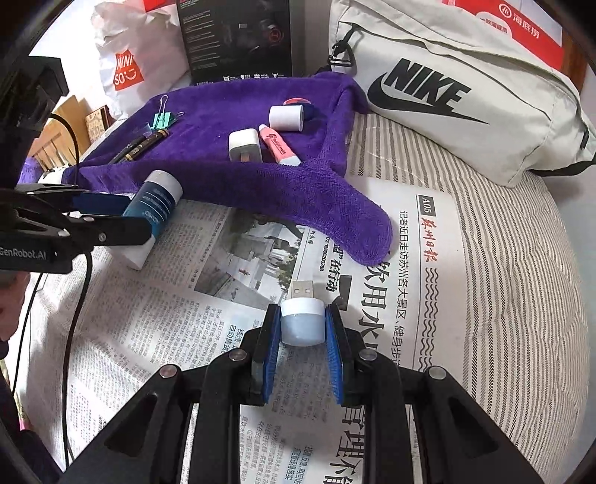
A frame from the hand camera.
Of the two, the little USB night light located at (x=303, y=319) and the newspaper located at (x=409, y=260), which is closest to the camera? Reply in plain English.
Weighing the little USB night light located at (x=303, y=319) against the newspaper located at (x=409, y=260) for camera distance, the nearer is the little USB night light.

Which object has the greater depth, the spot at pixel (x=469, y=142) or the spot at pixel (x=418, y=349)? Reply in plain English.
In this photo, of the spot at pixel (x=469, y=142) and the spot at pixel (x=418, y=349), the more distant one is the spot at pixel (x=469, y=142).

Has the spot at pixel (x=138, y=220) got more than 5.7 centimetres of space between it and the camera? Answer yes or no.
Yes.

